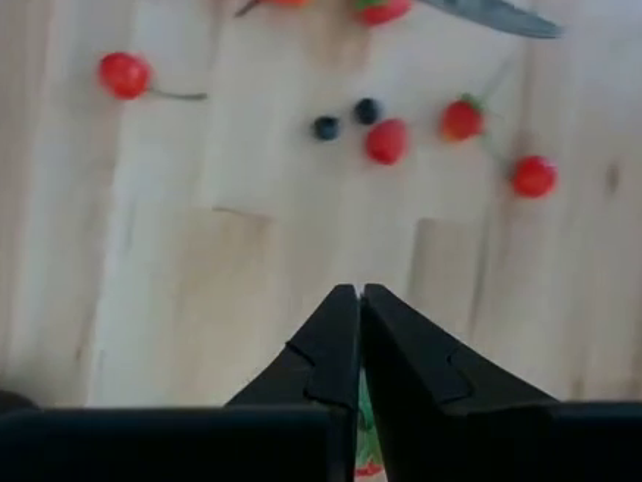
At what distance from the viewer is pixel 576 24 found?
295mm

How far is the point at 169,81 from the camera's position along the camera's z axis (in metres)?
0.263

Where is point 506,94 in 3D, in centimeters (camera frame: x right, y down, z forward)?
(11.4, -9.0, 29.1)

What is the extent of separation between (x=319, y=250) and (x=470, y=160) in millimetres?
108

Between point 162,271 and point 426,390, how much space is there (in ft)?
0.749

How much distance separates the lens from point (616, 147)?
30.5 centimetres

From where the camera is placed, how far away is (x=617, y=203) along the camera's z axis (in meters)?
0.308

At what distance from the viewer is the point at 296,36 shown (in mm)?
270

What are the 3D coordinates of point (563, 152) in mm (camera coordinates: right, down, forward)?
(154, -56, 300)

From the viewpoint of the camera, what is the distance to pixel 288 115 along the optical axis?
27.3cm

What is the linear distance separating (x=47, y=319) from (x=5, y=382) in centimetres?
4.1

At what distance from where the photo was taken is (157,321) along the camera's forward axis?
0.890 ft

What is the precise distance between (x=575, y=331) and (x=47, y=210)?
32.7cm

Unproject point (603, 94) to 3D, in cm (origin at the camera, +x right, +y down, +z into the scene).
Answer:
(18.0, -9.3, 30.1)

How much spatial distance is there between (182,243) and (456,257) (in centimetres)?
16.3

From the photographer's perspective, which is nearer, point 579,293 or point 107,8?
point 107,8

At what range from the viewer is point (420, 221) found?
29.0cm

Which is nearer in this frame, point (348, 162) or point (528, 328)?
point (348, 162)

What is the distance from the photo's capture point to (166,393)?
27.5 cm

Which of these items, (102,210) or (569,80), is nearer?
(102,210)

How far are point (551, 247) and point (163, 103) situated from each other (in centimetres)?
25.1
